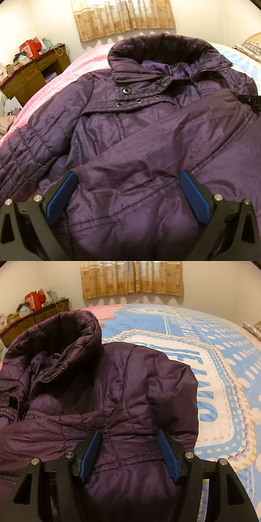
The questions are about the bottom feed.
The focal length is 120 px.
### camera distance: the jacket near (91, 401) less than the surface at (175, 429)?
nope

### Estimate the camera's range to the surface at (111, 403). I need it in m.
around 0.124 m

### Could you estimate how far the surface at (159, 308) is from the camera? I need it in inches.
around 25.8 in

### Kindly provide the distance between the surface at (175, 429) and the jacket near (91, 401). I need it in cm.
around 9.2 cm

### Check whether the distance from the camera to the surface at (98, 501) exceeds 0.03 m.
yep

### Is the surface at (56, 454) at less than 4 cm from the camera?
nope

